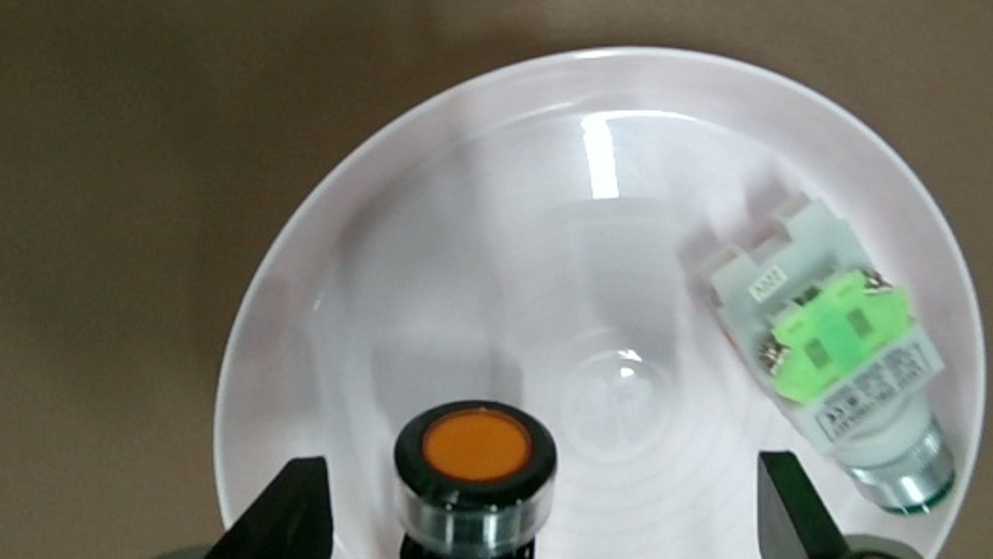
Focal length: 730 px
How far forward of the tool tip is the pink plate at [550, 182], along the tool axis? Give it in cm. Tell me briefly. 1.5 cm from the fingertips.
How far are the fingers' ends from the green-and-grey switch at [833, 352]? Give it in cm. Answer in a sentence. Distance is 7.0 cm.
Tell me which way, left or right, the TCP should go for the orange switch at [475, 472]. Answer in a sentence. For the orange switch at [475, 472], it's left.
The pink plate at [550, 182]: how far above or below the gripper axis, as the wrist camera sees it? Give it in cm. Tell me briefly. Should be 6.3 cm up.
